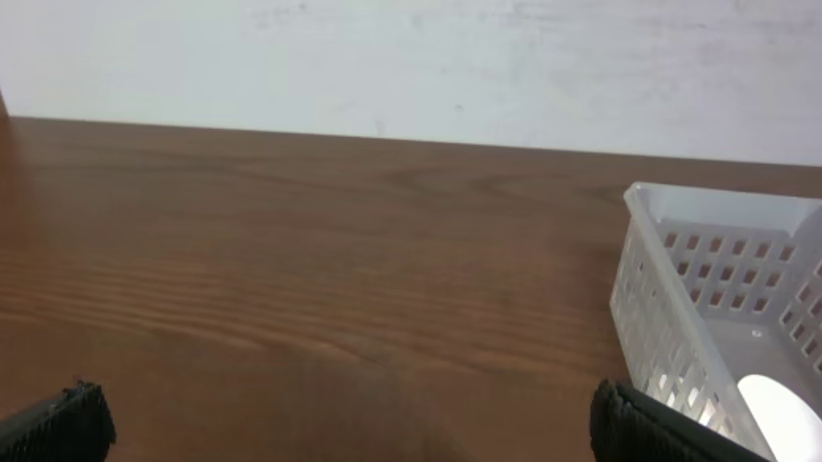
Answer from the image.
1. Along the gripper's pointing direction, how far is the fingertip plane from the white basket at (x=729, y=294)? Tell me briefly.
Around 21.6 cm forward.
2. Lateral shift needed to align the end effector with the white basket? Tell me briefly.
Roughly 25.7 cm right.
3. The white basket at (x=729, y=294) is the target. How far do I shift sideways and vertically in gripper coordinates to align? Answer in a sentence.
The gripper should go 25.7 cm right and 11.6 cm down.
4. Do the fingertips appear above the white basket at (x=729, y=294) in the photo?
No.
